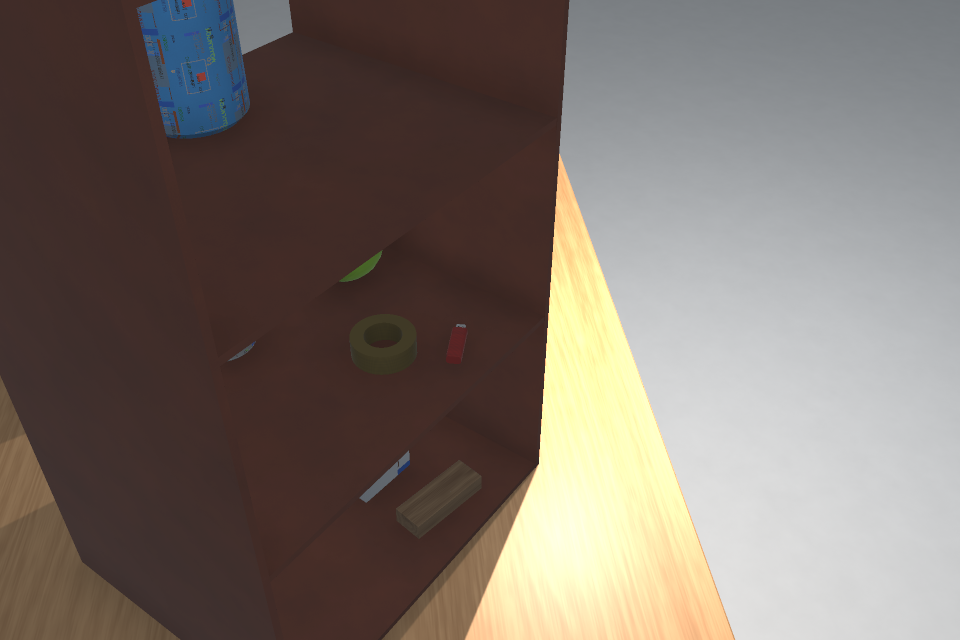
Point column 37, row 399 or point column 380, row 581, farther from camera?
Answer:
point column 380, row 581
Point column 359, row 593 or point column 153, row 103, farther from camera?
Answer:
point column 359, row 593
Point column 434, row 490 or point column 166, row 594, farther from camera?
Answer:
point column 434, row 490
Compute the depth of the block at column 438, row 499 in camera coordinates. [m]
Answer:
0.876
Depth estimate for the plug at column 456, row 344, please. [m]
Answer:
0.773
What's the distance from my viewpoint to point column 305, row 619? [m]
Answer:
0.798
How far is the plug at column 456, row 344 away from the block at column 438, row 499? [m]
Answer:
0.182
